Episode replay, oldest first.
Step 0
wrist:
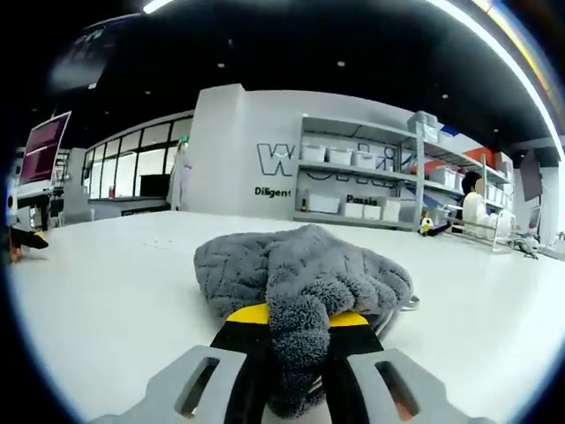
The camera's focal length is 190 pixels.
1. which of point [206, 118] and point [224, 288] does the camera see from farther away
point [206, 118]
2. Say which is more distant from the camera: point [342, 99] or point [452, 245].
point [342, 99]
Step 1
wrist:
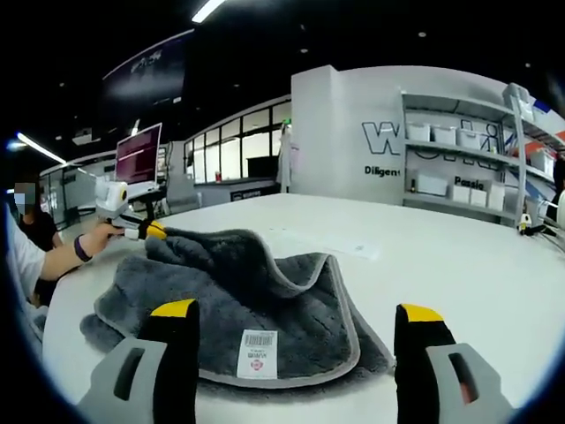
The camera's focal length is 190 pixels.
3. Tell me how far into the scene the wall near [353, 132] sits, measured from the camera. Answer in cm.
239 cm
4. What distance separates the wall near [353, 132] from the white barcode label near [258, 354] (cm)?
280 cm
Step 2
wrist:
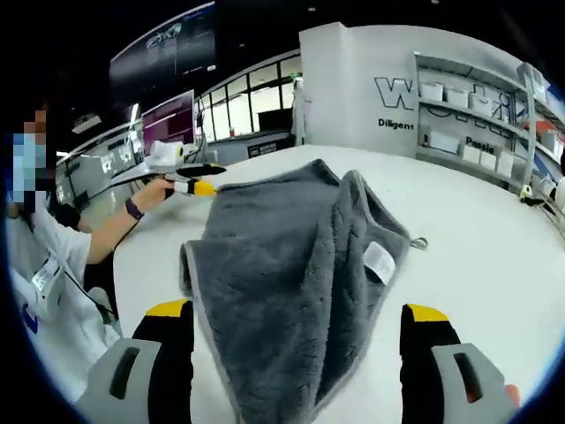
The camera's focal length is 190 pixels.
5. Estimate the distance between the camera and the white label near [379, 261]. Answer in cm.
24 cm
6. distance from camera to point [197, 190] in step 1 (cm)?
256 cm
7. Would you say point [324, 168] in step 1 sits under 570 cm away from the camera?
yes
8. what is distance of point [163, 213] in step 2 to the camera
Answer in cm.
46 cm
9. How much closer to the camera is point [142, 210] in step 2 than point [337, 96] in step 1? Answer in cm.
188 cm
